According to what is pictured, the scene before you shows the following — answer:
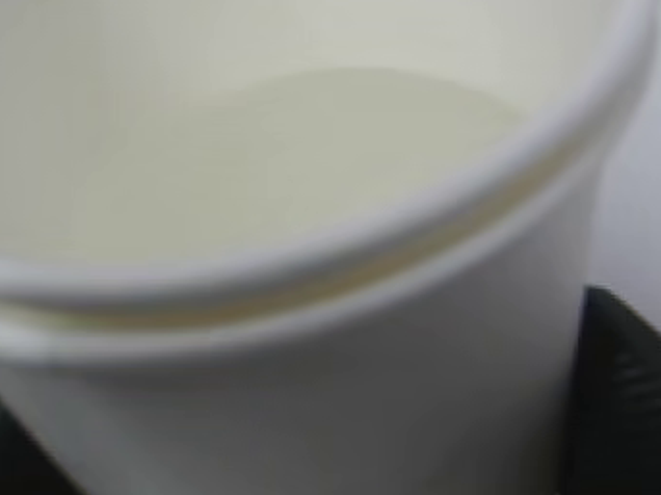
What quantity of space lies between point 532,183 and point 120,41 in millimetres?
66

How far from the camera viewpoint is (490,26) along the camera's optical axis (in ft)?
0.361

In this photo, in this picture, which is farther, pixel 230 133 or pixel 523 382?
pixel 230 133

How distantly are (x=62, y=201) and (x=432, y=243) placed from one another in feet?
0.206

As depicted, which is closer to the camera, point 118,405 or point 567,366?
point 118,405

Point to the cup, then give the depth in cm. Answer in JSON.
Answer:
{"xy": [239, 104], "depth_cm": 12.7}

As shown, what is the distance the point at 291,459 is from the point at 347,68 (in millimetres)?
64

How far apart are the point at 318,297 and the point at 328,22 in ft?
0.218

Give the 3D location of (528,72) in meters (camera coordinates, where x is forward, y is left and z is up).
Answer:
(0.107, -0.023, 0.020)

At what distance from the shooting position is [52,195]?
11.3cm

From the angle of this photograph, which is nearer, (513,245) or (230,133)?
(513,245)

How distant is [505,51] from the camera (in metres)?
0.110

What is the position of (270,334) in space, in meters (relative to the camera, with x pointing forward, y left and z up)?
(0.064, 0.004, -0.006)

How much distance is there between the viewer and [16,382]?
0.072 m

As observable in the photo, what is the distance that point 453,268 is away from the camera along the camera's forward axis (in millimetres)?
67

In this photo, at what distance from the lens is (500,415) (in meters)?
0.088

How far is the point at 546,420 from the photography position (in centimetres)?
10.0

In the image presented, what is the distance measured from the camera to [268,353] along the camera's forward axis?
0.065 metres
